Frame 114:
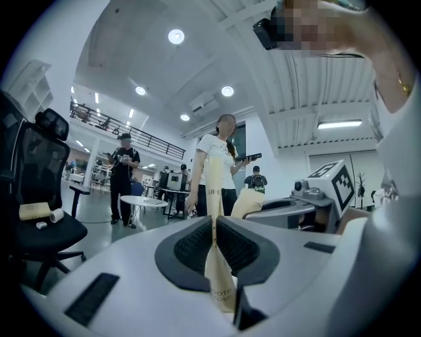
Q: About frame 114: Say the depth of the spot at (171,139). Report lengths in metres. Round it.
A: approximately 6.1 metres
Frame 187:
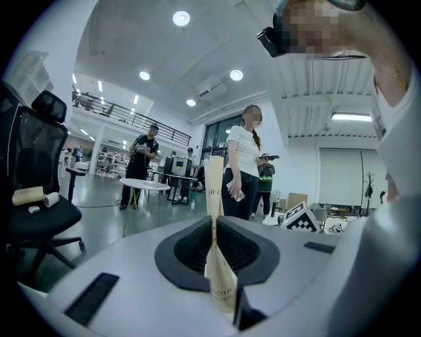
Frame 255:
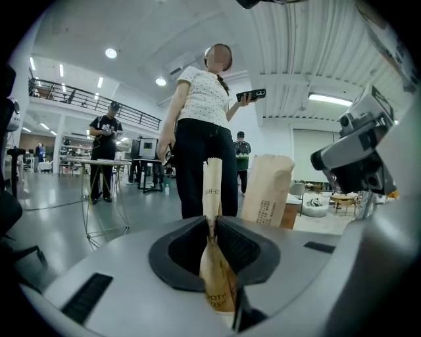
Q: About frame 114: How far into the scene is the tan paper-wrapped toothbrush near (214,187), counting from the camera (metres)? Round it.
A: approximately 0.1 metres
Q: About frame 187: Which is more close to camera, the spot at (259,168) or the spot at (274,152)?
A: the spot at (259,168)
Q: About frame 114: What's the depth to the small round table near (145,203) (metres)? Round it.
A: approximately 0.8 metres
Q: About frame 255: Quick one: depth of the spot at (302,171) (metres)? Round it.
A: approximately 2.7 metres
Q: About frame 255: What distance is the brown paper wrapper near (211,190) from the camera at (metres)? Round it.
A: approximately 0.1 metres
